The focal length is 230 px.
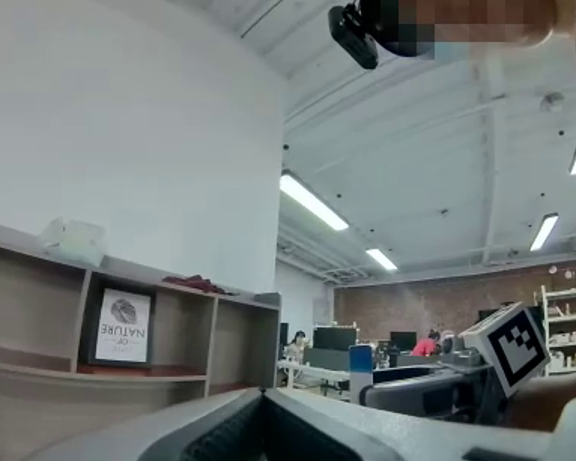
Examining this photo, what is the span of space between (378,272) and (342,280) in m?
0.779

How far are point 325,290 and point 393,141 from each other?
3.529m

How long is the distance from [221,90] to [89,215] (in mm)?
833

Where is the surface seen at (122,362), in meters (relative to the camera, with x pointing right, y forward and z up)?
(-0.378, 0.375, -0.290)

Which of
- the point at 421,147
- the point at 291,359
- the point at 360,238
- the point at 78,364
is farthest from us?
the point at 360,238

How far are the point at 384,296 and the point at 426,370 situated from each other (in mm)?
4807

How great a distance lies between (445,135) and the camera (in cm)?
186.3

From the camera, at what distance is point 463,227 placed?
10.404 ft

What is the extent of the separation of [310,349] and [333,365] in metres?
0.383

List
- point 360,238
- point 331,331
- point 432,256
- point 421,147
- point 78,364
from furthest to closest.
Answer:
point 432,256
point 360,238
point 331,331
point 421,147
point 78,364

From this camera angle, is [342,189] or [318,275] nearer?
[342,189]

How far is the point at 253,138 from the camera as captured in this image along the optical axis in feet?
3.501

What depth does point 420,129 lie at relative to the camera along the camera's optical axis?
6.084 ft

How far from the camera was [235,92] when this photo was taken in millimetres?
1070

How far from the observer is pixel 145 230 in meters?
0.572

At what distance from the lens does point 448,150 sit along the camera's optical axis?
2.001 meters

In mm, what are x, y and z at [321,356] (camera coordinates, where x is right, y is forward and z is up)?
(450, 2532, -1544)

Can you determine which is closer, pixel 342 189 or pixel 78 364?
pixel 78 364

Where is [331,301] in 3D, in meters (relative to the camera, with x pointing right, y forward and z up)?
(0.998, 4.867, -1.539)

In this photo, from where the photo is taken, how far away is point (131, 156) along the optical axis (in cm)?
59.6

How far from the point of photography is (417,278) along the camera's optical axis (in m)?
4.275

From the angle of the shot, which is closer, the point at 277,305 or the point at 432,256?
the point at 277,305

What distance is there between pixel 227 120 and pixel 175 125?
277 mm
